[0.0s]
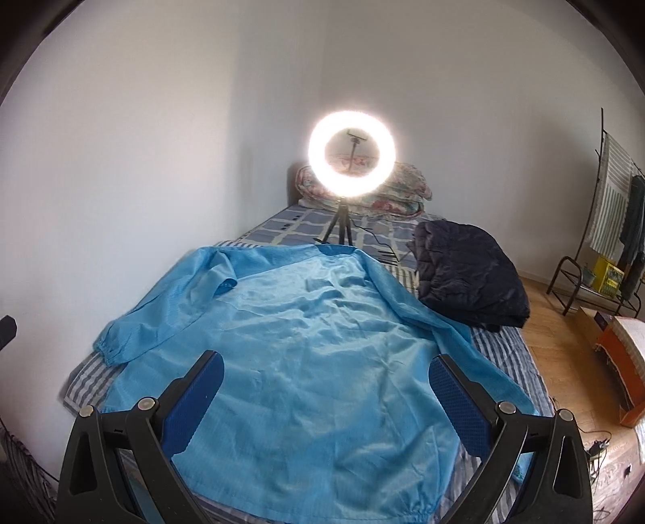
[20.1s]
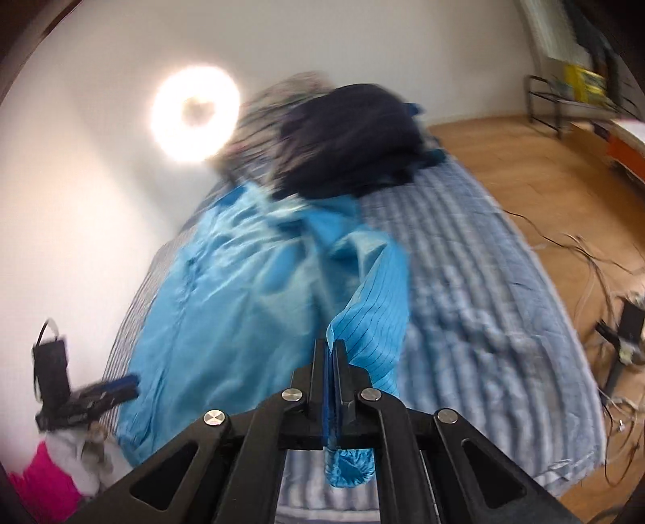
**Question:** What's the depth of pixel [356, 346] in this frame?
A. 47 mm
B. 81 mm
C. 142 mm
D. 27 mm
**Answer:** C

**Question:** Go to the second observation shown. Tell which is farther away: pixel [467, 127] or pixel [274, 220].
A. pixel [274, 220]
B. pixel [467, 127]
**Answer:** B

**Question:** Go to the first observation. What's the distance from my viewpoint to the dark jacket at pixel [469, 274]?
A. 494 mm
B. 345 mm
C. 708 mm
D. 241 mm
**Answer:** A

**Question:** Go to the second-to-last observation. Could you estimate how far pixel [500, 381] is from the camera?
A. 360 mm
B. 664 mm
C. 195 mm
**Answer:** A

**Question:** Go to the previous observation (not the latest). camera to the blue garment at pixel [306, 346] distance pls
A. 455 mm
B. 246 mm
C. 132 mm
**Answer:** A

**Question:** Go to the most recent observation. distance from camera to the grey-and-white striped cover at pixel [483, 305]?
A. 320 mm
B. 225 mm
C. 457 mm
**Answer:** B

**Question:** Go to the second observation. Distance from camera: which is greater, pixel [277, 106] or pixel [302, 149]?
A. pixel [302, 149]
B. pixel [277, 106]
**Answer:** B

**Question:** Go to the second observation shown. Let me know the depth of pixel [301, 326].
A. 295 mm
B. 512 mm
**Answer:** A

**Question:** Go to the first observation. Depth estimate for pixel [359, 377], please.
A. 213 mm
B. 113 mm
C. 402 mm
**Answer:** C

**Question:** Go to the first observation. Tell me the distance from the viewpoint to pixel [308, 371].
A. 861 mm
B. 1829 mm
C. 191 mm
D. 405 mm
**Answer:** D

